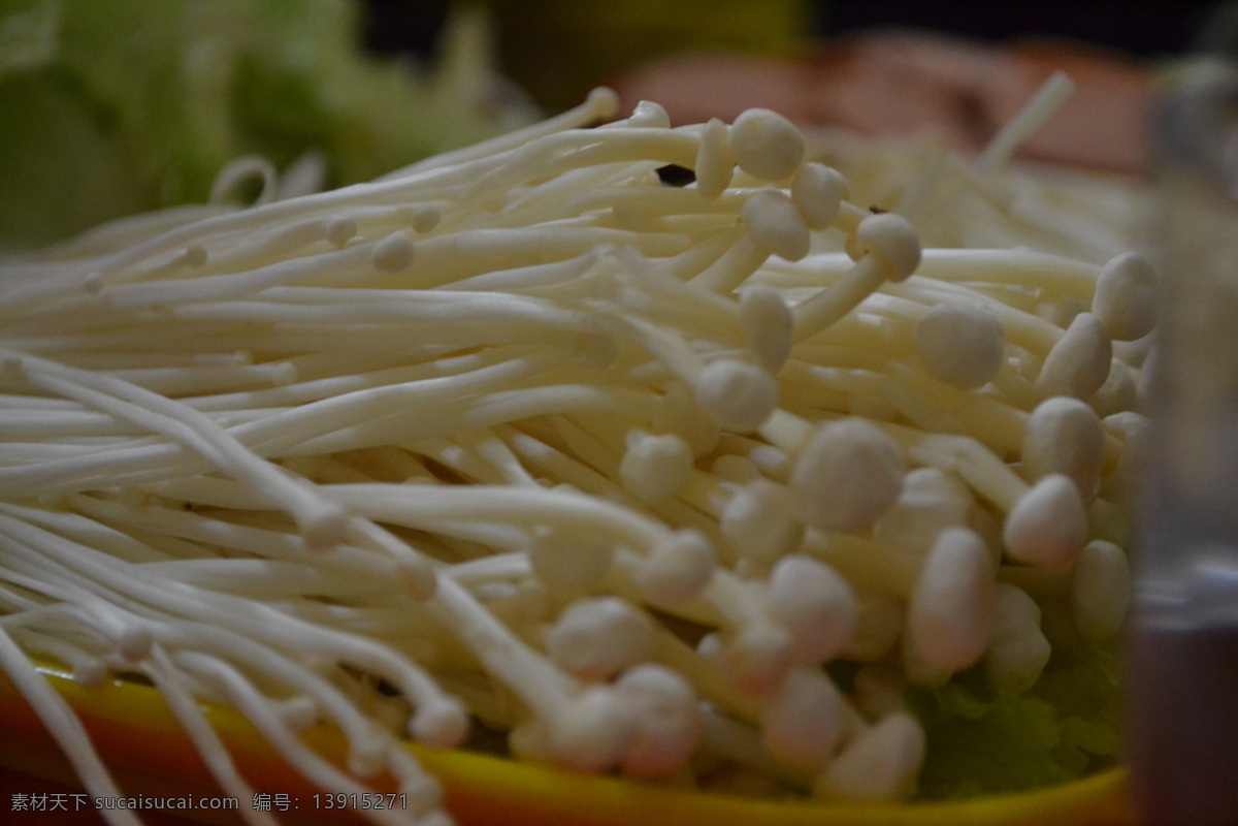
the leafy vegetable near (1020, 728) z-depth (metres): 0.182
